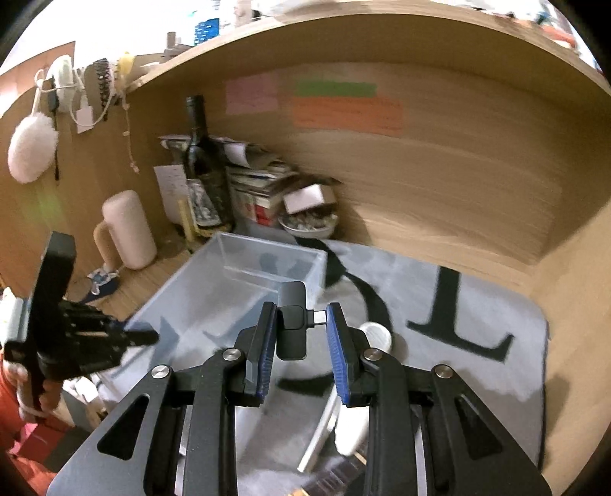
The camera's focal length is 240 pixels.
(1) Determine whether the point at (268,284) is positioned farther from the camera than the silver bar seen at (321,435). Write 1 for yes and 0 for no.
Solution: 1
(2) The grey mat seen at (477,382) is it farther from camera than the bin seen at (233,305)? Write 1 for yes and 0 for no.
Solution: 0
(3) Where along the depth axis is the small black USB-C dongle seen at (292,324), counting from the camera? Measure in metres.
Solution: 0.114
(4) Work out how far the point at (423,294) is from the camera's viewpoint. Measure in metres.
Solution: 0.315
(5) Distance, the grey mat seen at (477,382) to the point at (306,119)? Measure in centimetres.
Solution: 49.7
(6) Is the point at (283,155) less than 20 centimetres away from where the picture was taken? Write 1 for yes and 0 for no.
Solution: 0
